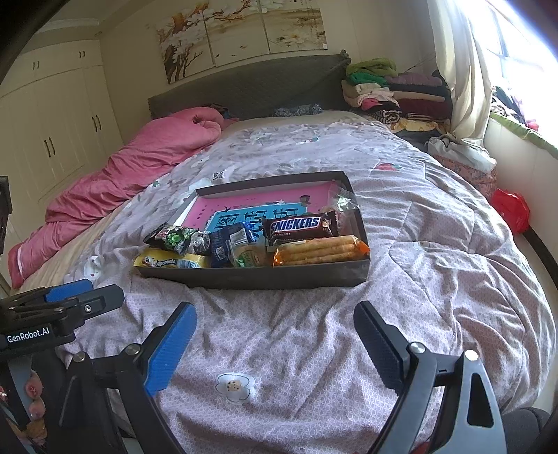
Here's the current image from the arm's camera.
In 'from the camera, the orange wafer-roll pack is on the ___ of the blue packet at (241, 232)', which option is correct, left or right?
right
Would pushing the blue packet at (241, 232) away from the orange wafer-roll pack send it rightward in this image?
no
